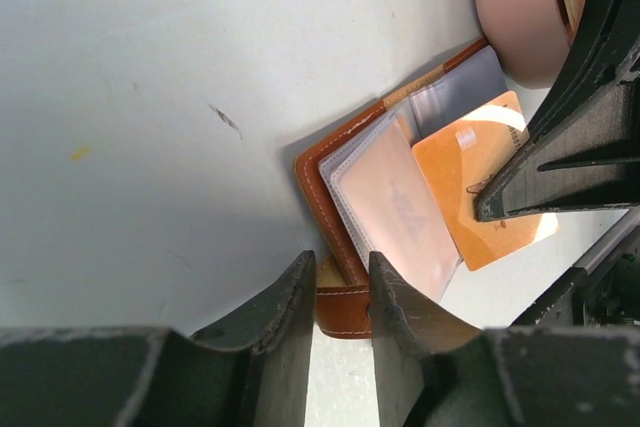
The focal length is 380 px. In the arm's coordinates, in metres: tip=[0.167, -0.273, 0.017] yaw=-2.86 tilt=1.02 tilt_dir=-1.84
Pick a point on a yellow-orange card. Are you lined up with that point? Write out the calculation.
Yellow-orange card: pixel (461, 155)
Spot straight below the gripper: (336, 259)
Offset right in the picture: about 0.063 m
Offset up in the picture: about 0.043 m
Picture right, in the arm's axes = (cos(yaw), sin(yaw)) = (cos(-2.86), sin(-2.86)) = (-0.961, -0.278)
Picture up, in the arm's axes = (-sin(yaw), cos(yaw)) = (0.278, -0.961)
Move = offset right * picture right + offset up * picture up = 0.063 * (-0.961, -0.278) + 0.043 * (0.278, -0.961) = (-0.049, -0.059) m
New position = tip + move = (0.167, -0.273) + (-0.049, -0.059) = (0.118, -0.332) m
Length of the move = sqrt((-0.049)^2 + (-0.059)^2) = 0.077 m
Lined up (within 0.02 m)? 0.077 >= 0.02, so no
